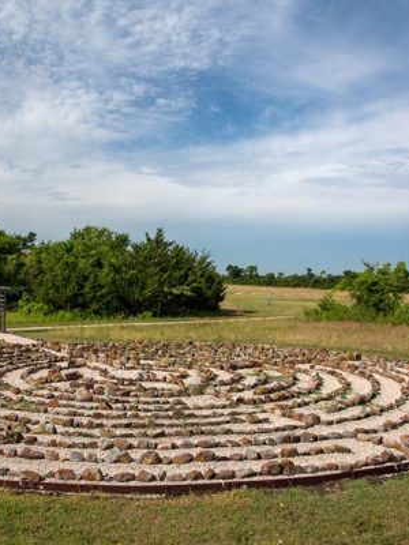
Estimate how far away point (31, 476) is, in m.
8.031
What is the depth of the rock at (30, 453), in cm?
916.4
